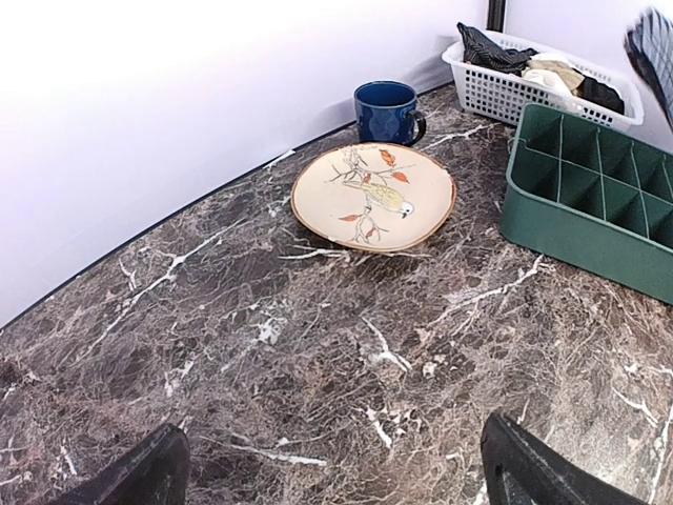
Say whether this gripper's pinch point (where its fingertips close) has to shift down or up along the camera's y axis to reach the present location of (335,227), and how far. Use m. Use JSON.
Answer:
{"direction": "up", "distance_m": 0.084}

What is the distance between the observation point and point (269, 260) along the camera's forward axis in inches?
16.11

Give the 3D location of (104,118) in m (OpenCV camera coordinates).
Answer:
(-0.275, -0.167, 0.364)

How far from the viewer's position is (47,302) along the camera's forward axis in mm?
404

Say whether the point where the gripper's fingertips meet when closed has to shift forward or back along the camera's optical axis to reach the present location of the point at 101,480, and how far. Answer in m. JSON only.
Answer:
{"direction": "back", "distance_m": 0.036}

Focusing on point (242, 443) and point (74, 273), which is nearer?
point (242, 443)

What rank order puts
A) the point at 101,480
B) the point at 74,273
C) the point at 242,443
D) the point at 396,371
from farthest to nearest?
the point at 74,273, the point at 396,371, the point at 242,443, the point at 101,480

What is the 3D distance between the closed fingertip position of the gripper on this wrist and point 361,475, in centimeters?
20.4

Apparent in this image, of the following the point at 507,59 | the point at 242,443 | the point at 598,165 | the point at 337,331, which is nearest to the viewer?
the point at 242,443

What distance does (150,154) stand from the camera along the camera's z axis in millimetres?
433

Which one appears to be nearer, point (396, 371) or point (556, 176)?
point (396, 371)

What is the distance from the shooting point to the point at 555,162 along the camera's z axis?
38.2cm

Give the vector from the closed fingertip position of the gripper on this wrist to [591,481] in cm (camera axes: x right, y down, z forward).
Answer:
(5.2, -0.7, -4.3)

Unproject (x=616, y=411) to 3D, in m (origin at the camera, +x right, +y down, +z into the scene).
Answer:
(0.274, 0.149, 0.242)

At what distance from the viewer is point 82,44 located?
0.964ft

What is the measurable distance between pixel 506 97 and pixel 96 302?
0.672 m

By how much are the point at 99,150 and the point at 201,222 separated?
170 mm

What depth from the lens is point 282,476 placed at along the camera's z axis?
0.847ft

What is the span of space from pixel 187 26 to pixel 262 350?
38.7 cm

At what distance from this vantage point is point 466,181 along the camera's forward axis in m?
0.464

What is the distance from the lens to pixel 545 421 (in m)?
0.255

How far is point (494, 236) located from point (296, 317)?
248 millimetres

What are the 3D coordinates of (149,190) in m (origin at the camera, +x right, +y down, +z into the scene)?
(-0.250, -0.089, 0.462)

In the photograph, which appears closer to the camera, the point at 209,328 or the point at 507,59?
the point at 209,328

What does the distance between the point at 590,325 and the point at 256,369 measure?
0.346 m

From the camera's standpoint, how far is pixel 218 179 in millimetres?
524

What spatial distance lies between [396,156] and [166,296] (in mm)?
351
